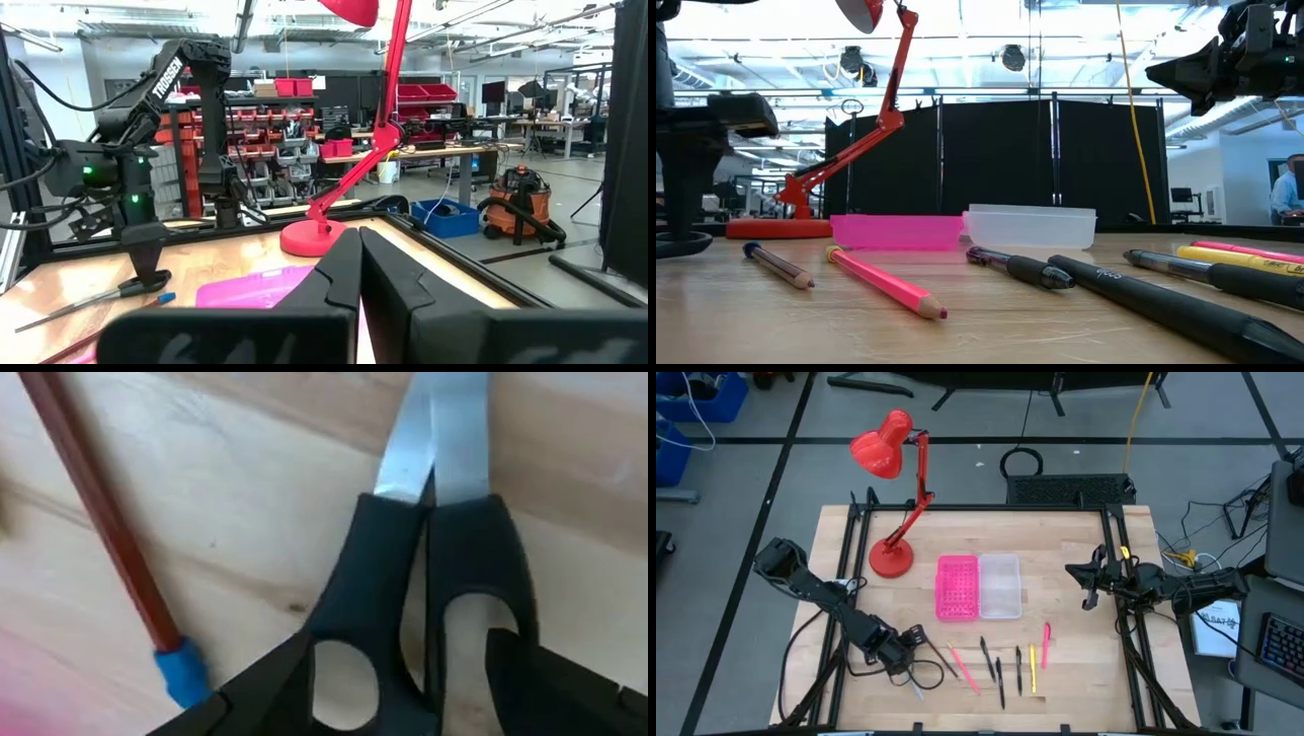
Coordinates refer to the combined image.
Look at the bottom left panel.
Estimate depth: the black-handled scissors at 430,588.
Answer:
4.1 inches.
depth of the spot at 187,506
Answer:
5.0 inches.
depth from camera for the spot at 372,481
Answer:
4.4 inches.
